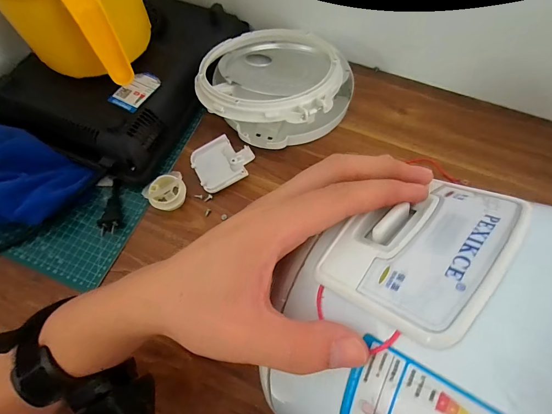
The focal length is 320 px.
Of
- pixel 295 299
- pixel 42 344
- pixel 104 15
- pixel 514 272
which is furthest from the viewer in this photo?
pixel 104 15

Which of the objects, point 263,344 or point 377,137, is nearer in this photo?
point 263,344

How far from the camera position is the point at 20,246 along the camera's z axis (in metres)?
0.402

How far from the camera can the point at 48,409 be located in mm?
230

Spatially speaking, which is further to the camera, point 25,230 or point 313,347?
point 25,230

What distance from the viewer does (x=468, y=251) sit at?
0.460 ft

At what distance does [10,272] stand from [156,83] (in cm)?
29.5

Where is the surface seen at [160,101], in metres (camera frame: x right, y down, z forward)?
(-0.159, -0.146, 0.440)

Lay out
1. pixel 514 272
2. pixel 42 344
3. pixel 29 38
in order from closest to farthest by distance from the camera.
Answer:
pixel 514 272 → pixel 42 344 → pixel 29 38

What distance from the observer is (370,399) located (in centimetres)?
13.8

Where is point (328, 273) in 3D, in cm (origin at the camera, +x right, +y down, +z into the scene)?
(2.7, 3.4, 16.3)

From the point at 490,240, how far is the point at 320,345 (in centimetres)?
8.8

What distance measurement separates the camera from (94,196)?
419 millimetres

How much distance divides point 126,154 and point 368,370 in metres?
0.381

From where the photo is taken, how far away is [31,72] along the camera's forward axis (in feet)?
1.457

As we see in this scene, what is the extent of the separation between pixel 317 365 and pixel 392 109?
435 mm

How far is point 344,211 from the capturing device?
16.3cm

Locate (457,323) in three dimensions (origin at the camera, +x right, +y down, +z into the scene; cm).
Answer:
(7.1, 4.6, 12.5)

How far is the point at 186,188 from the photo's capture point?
1.364 feet

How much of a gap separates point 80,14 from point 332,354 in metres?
0.402

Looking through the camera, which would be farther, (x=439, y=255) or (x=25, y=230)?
(x=25, y=230)

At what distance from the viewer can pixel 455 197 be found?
0.564 ft

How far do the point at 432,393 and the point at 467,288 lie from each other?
43 millimetres
